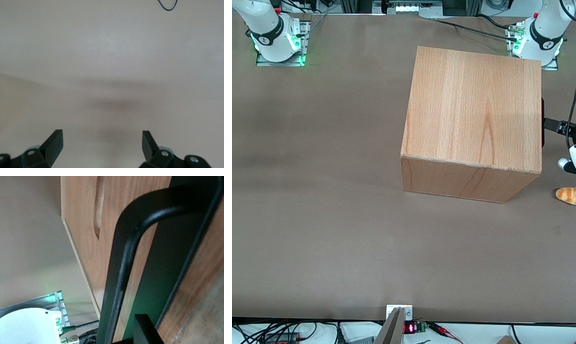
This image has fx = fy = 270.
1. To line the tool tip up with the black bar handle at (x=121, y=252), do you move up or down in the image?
up
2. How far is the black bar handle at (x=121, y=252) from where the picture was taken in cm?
12.7
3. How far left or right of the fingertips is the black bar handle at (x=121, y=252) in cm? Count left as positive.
-3.4
